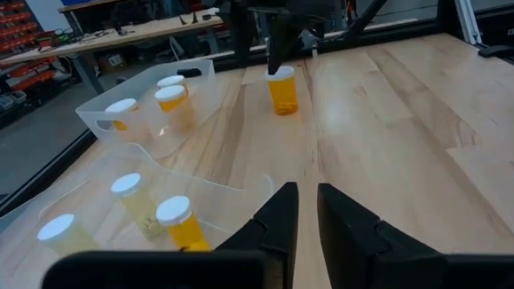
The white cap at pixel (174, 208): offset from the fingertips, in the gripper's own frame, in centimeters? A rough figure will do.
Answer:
left 10 cm, down 6 cm, forward 9 cm
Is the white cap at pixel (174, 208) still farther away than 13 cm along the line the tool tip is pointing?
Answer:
no
